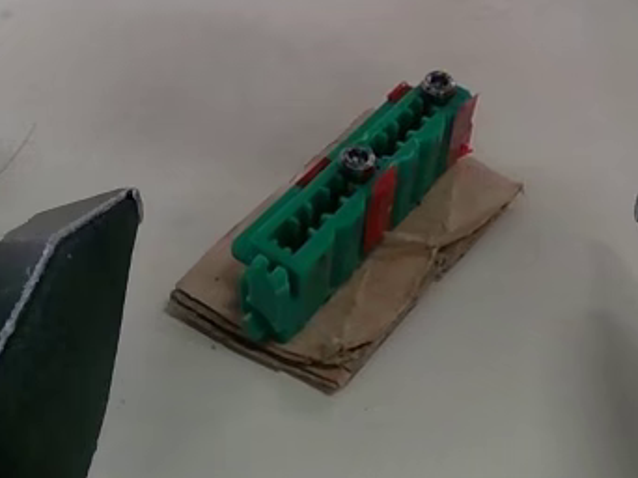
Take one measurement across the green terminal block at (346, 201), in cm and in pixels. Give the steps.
True span ~ 1.5 cm
Opposite edges: (310, 167), (383, 236)
Span in pixels = sqrt((383 - 310)**2 + (236 - 167)**2) = 100 px
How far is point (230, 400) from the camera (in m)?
0.093
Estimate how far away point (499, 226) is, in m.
0.115
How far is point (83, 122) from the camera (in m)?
0.129
